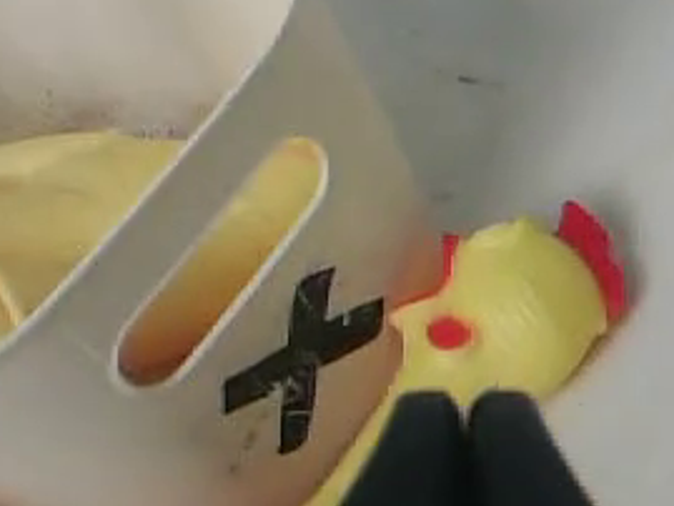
Question: Roughly how far is the surface at (x=251, y=78) from the surface at (x=229, y=274) in the actual scene (cm)?
Answer: 6.7 cm.

Question: How far from the camera would you say the surface at (x=582, y=464) is (cm)?
Answer: 36.1 cm.

Question: Is the surface at (x=449, y=101) nearer the camera than the surface at (x=580, y=414), or is it the reverse?
Answer: The surface at (x=580, y=414).

Question: How far off is the surface at (x=251, y=78) from whoever took this picture (cm)?
Answer: 30.4 cm.

Question: what's the real distance the surface at (x=580, y=414) to the surface at (x=281, y=144)
[cm]
Answer: 12.6 cm.

Question: From where this photo was taken, how far away is the surface at (x=281, y=144) (cm)?
Answer: 32.2 cm.

Question: Tell me how far into the scene the surface at (x=324, y=58) sits, measured from the camera. [cm]
Answer: 32.7 cm.

Question: What depth would a depth sensor at the camera report for the surface at (x=229, y=274) (cm)?
Answer: 34.9 cm.

